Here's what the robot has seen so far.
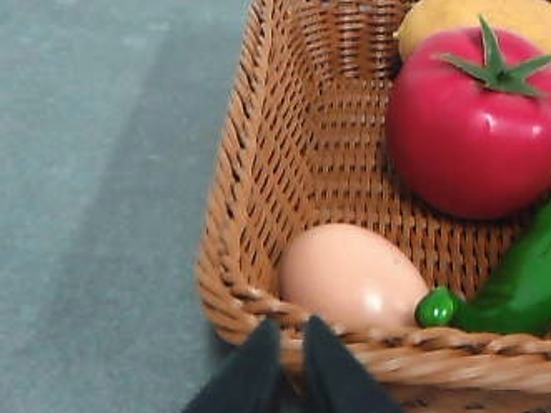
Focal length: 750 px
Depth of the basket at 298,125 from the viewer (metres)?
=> approximately 0.358m
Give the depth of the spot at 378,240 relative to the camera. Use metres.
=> approximately 0.261m
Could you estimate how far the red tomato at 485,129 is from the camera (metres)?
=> approximately 0.282m
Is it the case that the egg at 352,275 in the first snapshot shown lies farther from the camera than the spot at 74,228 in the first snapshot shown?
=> no
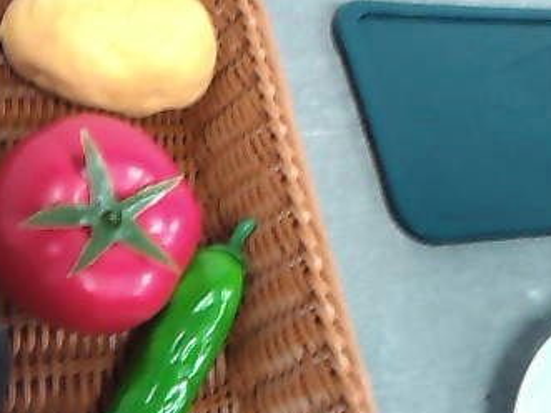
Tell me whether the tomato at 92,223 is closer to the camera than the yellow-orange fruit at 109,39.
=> yes
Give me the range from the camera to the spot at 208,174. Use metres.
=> approximately 0.363m
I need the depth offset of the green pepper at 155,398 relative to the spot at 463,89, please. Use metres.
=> approximately -0.178m
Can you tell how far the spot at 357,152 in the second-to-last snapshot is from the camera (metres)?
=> approximately 0.372m
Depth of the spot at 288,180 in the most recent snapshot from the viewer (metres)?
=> approximately 0.322m
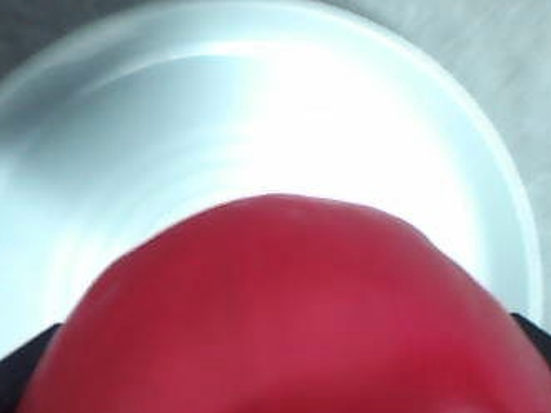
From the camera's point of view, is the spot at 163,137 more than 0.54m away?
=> no
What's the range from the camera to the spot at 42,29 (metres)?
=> approximately 0.216m
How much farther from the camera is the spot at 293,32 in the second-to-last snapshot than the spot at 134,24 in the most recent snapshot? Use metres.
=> 0.239m
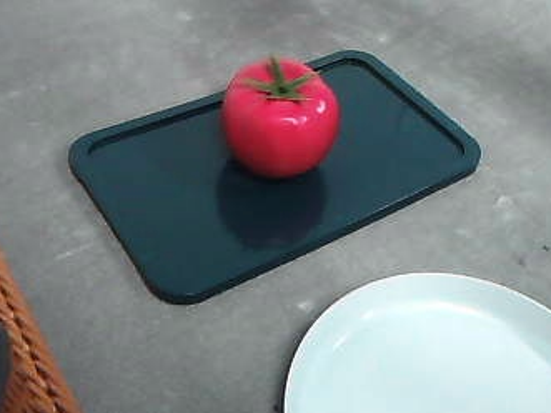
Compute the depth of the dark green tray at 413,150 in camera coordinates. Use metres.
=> approximately 0.561m
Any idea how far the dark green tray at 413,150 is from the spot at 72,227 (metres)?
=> approximately 0.250m
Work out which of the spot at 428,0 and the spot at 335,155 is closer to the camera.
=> the spot at 335,155
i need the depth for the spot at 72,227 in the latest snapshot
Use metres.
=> approximately 0.487m
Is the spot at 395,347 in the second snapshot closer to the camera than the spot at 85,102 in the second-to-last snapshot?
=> no
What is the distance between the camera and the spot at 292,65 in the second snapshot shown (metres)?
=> approximately 0.435m
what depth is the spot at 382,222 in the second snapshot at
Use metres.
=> approximately 0.407m
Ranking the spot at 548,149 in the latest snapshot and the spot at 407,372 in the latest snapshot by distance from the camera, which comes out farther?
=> the spot at 548,149 in the latest snapshot
